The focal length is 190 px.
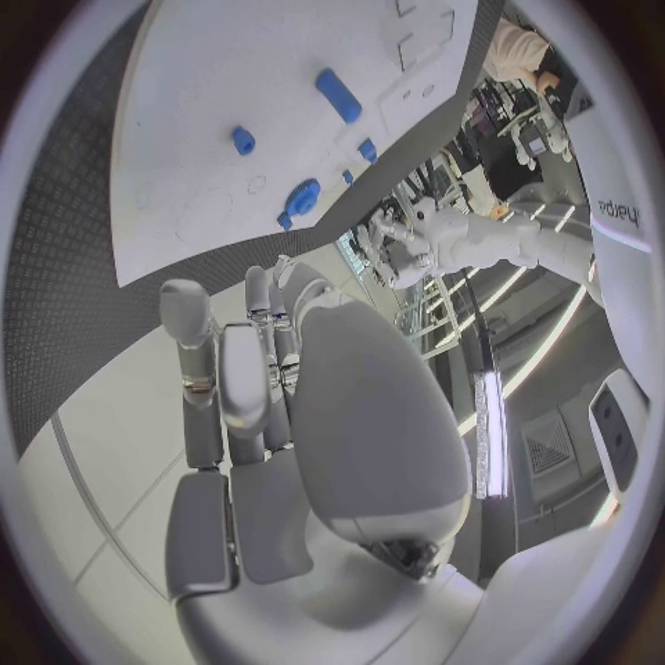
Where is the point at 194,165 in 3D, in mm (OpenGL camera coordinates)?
(-101, 103, -101)

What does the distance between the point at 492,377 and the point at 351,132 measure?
29.92 inches

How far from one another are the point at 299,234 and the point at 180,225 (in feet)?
1.091

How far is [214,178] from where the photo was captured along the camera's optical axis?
4.97 inches

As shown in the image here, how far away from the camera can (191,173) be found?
10.5 cm

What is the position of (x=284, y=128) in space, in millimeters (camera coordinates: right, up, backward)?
(-38, 151, -131)

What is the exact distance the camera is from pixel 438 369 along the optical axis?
269.2 cm

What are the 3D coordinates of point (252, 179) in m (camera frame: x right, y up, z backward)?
(-0.078, 0.130, -0.165)

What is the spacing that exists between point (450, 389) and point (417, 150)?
274.0 cm

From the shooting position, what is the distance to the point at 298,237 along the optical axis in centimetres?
45.0

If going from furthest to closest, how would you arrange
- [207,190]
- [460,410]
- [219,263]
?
[460,410] > [219,263] > [207,190]

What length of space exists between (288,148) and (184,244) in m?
0.140

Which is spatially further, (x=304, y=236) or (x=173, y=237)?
(x=304, y=236)

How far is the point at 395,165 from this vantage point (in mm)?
406

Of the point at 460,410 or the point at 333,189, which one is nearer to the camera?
the point at 333,189

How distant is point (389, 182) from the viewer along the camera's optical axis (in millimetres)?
508

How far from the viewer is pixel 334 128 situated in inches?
6.53

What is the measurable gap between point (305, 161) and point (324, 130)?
0.041 meters

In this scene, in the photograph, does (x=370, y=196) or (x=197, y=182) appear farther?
(x=370, y=196)

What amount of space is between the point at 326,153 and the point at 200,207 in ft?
0.540

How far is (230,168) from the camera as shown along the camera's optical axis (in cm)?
13.1

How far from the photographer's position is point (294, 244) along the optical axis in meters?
0.478

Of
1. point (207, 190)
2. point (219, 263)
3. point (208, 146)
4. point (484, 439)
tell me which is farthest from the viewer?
point (484, 439)
